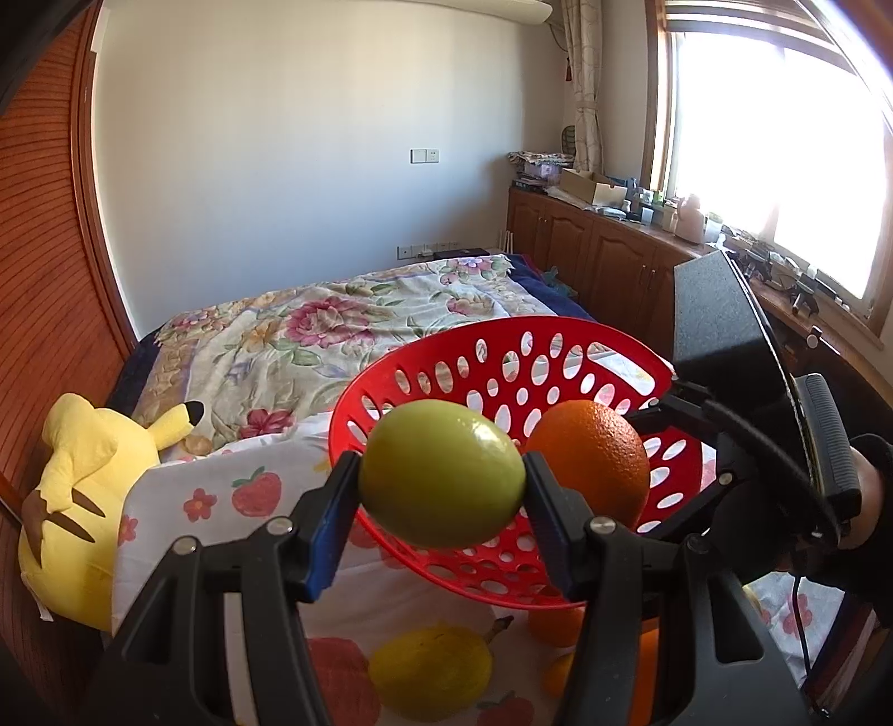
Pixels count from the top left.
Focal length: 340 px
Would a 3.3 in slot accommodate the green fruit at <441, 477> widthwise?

Yep.

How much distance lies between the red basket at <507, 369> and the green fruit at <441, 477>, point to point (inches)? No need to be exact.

Approx. 9 in.

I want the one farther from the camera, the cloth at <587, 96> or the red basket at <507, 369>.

The cloth.

